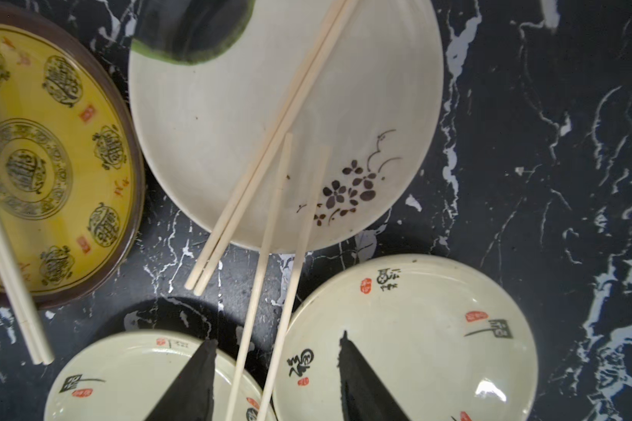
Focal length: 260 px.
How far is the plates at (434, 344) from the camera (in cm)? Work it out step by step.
Actual size: about 14.3 cm
Edge pixels: (284, 344), (535, 344)
Size in pixels = 535 - 284 = 251 px
Depth = focal length * actual size / size in pixels = 260 * 14.3 / 251 = 14.8 cm
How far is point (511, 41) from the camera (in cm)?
13.6
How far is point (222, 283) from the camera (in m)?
0.16
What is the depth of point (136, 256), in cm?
16.2
